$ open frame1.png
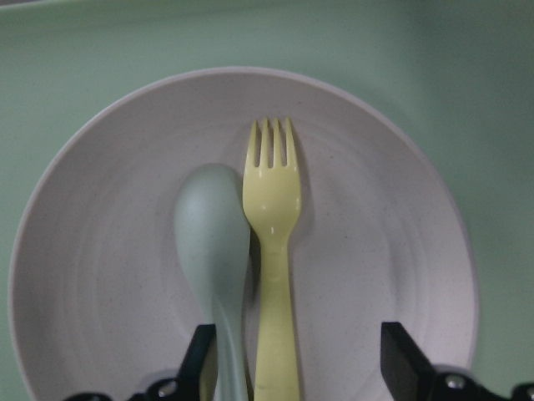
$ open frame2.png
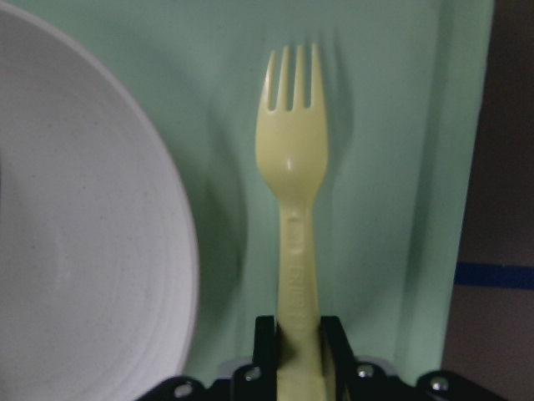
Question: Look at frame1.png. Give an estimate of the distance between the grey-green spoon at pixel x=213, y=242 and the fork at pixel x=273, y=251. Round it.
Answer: About 3 cm.

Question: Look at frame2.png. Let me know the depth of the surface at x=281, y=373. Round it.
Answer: 14 cm, roughly.

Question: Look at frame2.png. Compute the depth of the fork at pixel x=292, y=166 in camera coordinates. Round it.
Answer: I'd estimate 15 cm.

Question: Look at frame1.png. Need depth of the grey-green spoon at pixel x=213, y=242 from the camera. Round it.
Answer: Roughly 17 cm.

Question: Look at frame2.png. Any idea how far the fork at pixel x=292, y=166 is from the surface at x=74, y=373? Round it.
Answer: About 13 cm.

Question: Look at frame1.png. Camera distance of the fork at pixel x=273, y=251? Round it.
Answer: Depth: 18 cm.

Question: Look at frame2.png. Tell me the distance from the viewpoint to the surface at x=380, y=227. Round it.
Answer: Somewhere near 16 cm.

